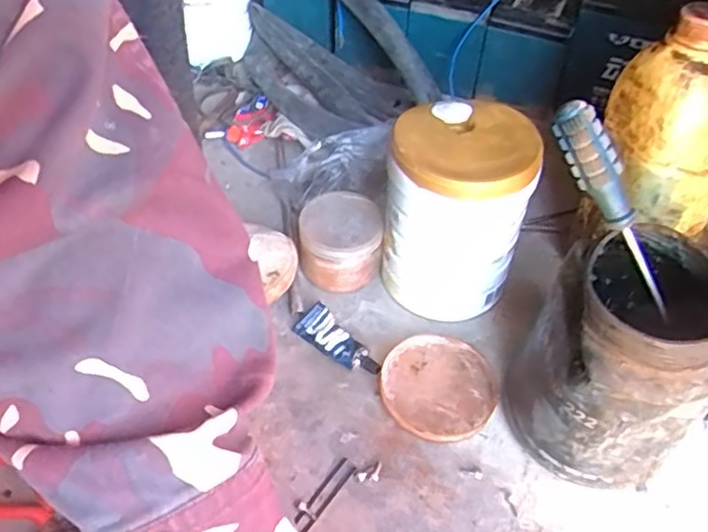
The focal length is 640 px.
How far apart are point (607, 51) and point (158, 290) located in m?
0.664

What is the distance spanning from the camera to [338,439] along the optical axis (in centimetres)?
53.8

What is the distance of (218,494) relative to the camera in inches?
9.60

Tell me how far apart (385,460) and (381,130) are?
372 mm

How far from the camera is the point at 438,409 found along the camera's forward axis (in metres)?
0.551

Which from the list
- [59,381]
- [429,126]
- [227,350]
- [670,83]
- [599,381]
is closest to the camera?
[59,381]

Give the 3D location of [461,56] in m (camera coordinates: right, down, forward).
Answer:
(0.138, -0.268, 0.811)

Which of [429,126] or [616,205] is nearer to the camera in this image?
[616,205]

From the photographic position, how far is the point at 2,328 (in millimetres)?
248

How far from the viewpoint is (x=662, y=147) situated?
503 mm

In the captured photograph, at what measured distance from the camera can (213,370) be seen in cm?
27.7

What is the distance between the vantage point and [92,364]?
0.250 m

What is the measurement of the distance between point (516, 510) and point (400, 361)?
0.155 m

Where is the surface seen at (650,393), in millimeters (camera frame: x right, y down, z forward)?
(186, 80, 406)

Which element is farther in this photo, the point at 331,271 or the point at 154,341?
the point at 331,271

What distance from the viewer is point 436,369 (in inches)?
22.95

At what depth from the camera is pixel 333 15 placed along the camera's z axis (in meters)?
0.824

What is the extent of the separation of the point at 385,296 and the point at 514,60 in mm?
360

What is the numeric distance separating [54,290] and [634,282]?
0.435 metres

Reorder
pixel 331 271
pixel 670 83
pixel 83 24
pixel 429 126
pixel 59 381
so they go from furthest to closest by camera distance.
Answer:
pixel 331 271, pixel 429 126, pixel 670 83, pixel 59 381, pixel 83 24

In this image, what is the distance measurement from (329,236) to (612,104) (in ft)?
0.901

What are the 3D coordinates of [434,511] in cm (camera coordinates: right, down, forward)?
(6.3, 19.1, 50.2)

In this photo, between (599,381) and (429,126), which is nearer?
(599,381)
